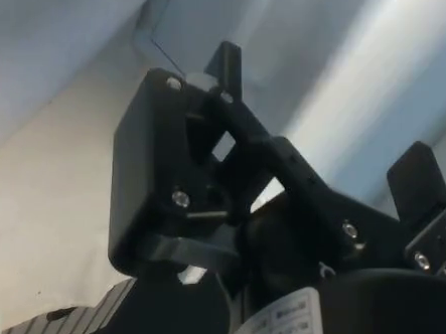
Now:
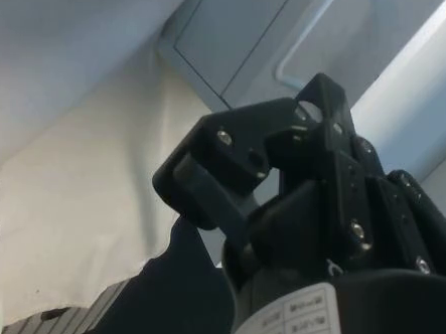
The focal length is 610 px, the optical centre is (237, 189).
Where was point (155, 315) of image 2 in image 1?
[166, 311]
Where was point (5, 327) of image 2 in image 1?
[8, 329]
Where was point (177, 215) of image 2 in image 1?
hidden
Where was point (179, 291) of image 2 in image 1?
[190, 286]
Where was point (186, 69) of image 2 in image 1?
[163, 61]
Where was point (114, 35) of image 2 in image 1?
[82, 29]
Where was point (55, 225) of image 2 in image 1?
[48, 226]
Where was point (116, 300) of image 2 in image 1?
[125, 297]
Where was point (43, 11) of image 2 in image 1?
[2, 7]
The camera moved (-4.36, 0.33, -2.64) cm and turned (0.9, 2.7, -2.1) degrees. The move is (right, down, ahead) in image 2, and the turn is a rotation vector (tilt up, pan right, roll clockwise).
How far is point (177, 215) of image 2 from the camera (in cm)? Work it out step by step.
Same point in image 1: hidden, so can't triangulate
Depth by eye ≈ 104.4 cm
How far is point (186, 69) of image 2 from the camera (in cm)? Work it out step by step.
Same point in image 1: (163, 61)
Lens distortion: small
With the camera's turn undone = (163, 61) rotated by (-0.9, -2.7, 2.1) degrees = (139, 67)
Parallax in x = 139 − 186 = -47 px
Pixels from centre = 139 − 237 = -98 px
Depth = (focal length × move right − pixels from centre × move ahead) ÷ parallax = (610 × (-4.36) − (-98) × (-2.64)) ÷ (-47) = (-2659.6 − 258.72) ÷ (-47) = -2918.32 ÷ (-47) = 62.1 cm
